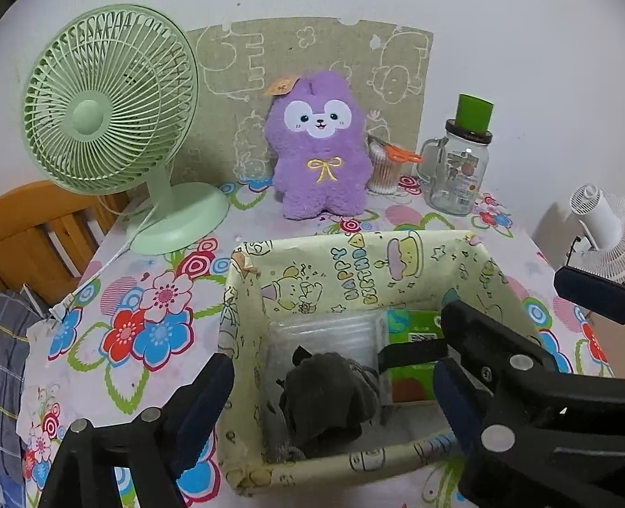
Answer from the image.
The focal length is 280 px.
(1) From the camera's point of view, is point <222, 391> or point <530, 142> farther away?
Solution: Point <530, 142>
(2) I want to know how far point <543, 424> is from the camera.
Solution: 4.2 cm
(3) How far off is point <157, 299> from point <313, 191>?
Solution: 23.5 cm
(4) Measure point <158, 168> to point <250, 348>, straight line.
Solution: 23.4 cm
